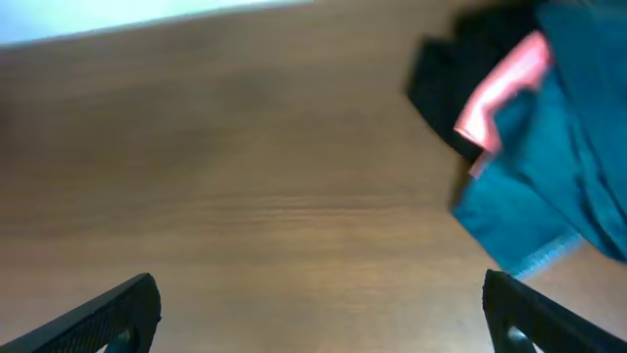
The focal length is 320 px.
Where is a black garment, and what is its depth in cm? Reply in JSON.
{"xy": [456, 68], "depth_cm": 45.5}
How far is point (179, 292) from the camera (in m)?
0.457
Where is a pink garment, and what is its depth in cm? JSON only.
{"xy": [505, 83], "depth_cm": 41.0}
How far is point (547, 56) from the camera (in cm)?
39.9
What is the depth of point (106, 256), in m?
0.494
